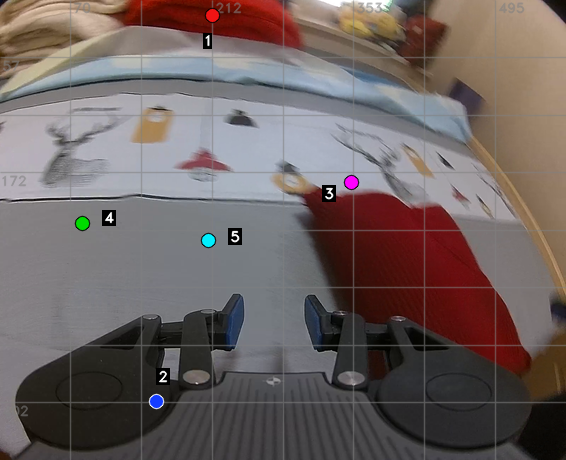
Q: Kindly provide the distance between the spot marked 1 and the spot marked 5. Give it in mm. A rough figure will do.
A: 691 millimetres.
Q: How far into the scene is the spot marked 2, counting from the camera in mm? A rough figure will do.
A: 48 millimetres.
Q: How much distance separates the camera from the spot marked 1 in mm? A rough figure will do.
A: 543 millimetres.
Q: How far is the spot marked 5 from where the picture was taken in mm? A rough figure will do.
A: 303 millimetres.
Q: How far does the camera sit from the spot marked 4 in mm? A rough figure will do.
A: 266 millimetres.
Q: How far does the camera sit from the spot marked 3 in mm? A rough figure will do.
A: 445 millimetres.
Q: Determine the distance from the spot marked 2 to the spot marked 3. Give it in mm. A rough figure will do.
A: 448 millimetres.
